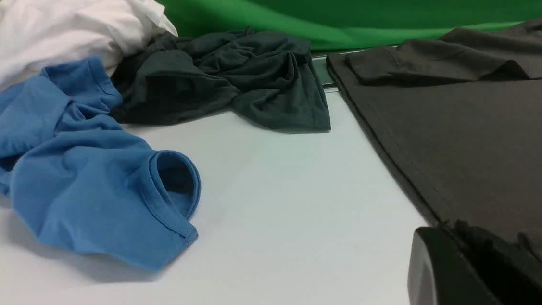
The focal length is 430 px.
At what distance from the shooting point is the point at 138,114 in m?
0.505

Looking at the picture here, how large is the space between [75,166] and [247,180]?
0.146m

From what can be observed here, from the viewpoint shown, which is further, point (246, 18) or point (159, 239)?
point (246, 18)

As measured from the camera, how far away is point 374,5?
0.623 m

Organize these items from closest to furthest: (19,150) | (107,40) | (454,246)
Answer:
(454,246) → (19,150) → (107,40)

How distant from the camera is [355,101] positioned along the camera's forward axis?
0.512 meters

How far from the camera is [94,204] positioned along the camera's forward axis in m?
0.335

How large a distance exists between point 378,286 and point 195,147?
24.9cm

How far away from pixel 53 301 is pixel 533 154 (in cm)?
41.7

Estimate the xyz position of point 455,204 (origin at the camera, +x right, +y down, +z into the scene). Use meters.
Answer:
(0.151, 0.043, 0.352)

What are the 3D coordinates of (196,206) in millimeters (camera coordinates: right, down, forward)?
(-65, 47, 383)

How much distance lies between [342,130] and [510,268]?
377 mm

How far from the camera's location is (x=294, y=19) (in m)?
0.623

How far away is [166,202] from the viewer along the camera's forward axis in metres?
0.356

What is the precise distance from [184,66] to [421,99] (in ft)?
0.900

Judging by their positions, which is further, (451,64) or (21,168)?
(451,64)

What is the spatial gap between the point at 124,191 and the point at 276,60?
0.259m

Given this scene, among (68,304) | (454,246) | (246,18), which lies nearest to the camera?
(454,246)

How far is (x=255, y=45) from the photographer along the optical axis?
0.549 meters

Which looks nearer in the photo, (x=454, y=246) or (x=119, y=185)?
(x=454, y=246)

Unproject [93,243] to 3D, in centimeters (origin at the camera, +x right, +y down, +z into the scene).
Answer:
(-12.6, 6.5, 31.5)

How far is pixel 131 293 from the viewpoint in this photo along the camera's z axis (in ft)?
1.021

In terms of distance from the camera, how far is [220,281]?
0.311 meters
